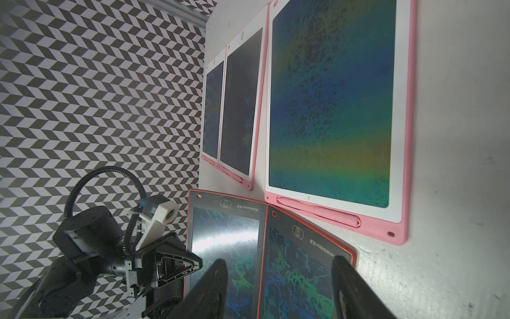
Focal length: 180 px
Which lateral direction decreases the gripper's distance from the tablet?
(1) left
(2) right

(2) right

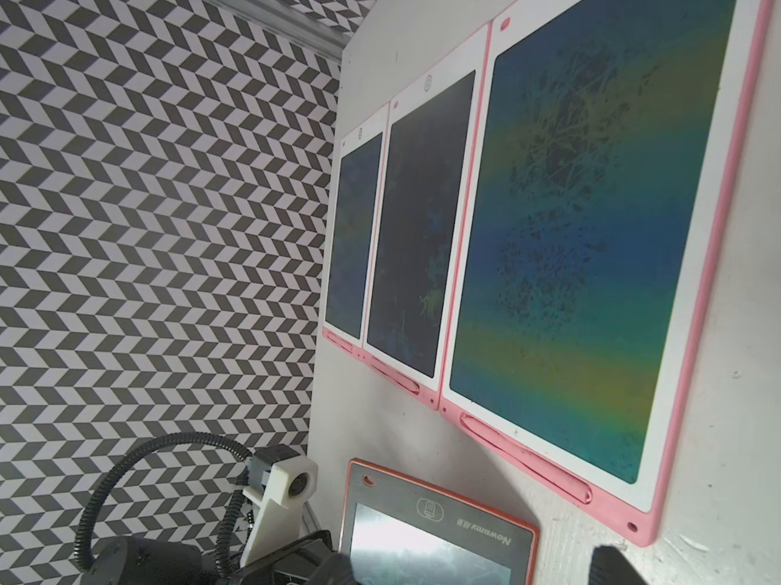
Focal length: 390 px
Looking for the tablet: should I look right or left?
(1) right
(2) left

(1) right

